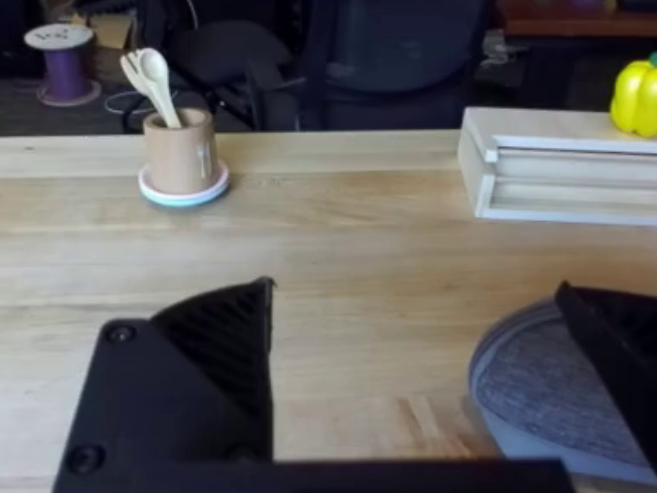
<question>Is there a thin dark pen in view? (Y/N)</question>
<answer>N.</answer>
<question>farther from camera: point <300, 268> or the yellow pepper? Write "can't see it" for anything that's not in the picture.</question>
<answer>The yellow pepper.</answer>
